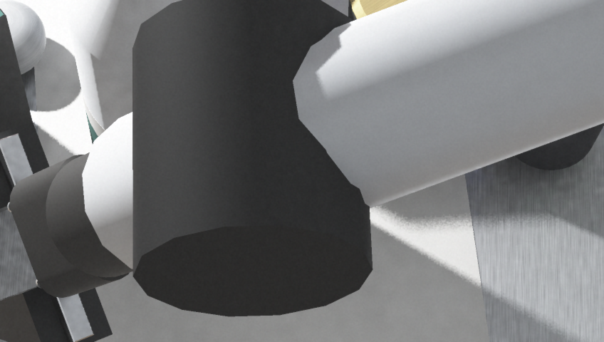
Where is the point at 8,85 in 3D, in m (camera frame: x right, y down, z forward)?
(-0.150, -0.044, 1.131)

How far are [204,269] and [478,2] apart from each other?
13.3cm

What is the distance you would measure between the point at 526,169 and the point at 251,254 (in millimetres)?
474

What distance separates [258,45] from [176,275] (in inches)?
3.37

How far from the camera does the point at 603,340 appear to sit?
1177 mm

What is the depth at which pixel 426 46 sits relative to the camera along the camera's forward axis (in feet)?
2.50

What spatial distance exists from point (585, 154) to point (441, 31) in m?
0.47

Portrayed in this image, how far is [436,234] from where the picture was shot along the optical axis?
3.944 feet

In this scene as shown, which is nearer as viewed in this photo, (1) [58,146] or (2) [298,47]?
(2) [298,47]

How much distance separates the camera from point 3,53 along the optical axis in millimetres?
1103

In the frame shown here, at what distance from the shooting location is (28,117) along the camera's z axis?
1.17 metres

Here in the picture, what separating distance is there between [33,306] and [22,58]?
1.002 ft

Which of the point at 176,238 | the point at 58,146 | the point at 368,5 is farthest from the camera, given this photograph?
the point at 58,146

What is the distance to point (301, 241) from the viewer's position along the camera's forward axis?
75.8cm

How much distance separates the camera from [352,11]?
114.1 cm

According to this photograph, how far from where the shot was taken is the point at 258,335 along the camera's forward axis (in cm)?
117.7

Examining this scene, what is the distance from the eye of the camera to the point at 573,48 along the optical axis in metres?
0.75

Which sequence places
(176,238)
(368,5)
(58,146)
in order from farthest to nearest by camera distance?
(58,146), (368,5), (176,238)

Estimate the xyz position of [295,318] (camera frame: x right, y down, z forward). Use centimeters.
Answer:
(-0.4, 7.8, 118.2)

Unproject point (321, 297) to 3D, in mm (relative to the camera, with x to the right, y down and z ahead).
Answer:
(7, 46, 805)

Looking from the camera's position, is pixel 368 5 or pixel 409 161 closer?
pixel 409 161

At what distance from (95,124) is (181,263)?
0.997 ft
